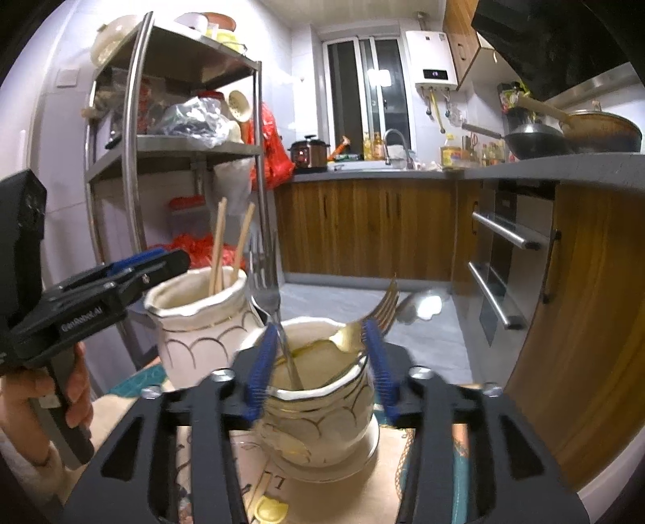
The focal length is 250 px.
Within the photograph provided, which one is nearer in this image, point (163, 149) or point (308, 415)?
point (308, 415)

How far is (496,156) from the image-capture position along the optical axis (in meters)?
1.253

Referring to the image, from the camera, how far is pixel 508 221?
57.4cm

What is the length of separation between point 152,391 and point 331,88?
2.495m

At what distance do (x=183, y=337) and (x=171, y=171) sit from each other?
989 millimetres

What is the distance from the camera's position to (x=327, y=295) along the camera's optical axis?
5.413 ft

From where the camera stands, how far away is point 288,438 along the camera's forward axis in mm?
119

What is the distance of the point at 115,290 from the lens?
9.2cm

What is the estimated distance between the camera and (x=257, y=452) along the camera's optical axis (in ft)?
0.576

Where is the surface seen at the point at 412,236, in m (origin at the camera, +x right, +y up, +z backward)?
(0.553, 0.183, -1.463)

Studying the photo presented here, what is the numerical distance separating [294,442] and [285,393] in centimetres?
3.9

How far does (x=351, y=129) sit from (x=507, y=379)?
214.7 cm

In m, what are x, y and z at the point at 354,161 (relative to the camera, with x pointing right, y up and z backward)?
(0.267, 0.877, -1.949)

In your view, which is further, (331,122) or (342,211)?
(331,122)

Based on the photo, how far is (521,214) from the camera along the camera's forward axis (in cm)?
48.2

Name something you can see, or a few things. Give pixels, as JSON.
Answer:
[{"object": "steel fork", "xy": [264, 278]}]

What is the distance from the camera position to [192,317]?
0.132m

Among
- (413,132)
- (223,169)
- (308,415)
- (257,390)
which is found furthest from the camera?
(413,132)
